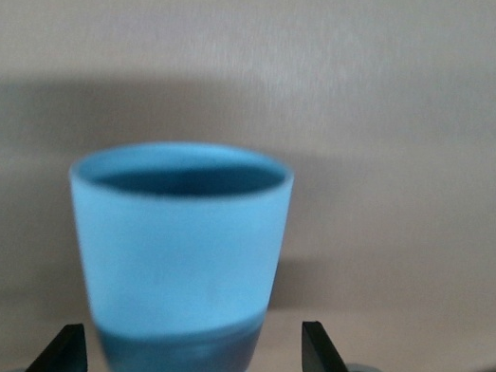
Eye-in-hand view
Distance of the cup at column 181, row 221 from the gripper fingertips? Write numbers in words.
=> three inches
